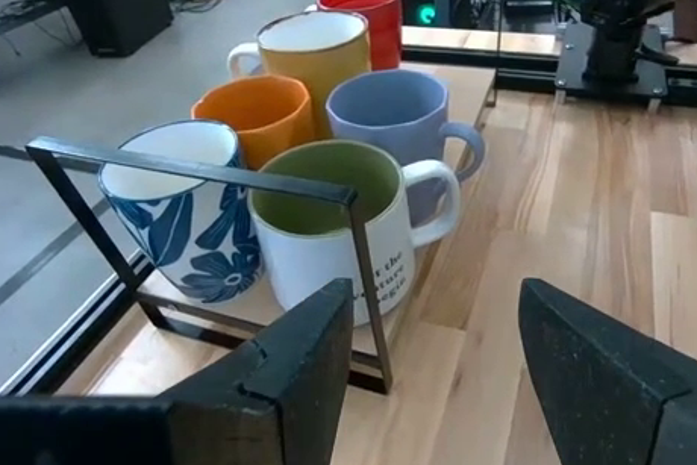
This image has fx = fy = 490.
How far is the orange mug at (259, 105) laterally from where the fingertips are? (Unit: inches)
4.9 in to the left.

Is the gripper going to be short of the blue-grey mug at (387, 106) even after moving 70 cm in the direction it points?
No.

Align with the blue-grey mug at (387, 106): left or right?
Left.

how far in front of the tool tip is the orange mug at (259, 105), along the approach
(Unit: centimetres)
30.5 cm.

